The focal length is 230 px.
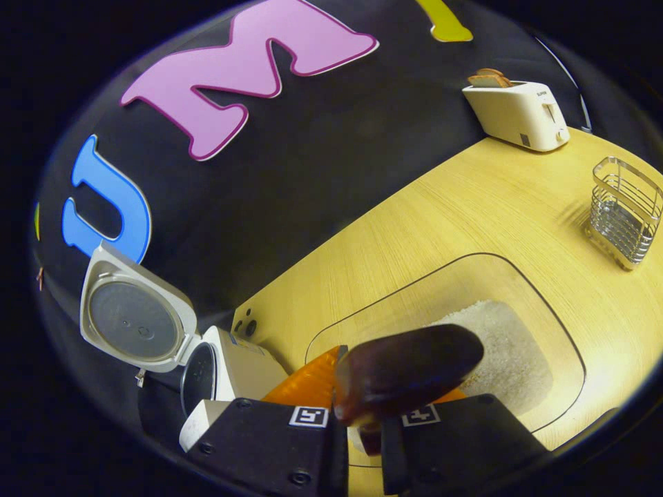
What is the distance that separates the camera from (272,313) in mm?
512

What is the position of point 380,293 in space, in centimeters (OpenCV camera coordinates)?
(7.6, 8.0, 33.8)

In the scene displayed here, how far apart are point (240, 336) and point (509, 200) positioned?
2.339ft

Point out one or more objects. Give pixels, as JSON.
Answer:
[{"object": "white toaster", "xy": [519, 110]}, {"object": "clear tray", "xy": [533, 324]}, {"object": "wooden spoon", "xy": [409, 373]}, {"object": "wire chopstick holder", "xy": [626, 210]}]

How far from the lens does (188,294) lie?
46.0 cm

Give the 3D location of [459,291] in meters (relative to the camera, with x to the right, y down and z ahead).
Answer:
(0.160, 0.061, 0.242)

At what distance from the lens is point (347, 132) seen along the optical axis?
327 mm

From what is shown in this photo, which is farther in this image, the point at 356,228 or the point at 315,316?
the point at 356,228

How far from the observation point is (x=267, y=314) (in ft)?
1.716

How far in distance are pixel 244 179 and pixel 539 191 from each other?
1.595 feet

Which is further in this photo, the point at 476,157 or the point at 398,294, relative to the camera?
the point at 476,157

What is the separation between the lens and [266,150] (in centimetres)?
31.5

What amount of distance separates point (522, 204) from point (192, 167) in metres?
0.523

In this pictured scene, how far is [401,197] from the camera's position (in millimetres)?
462

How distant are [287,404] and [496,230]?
1.081ft

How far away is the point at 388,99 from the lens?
293 millimetres

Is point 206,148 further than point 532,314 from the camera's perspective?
Yes

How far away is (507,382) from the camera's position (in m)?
0.112
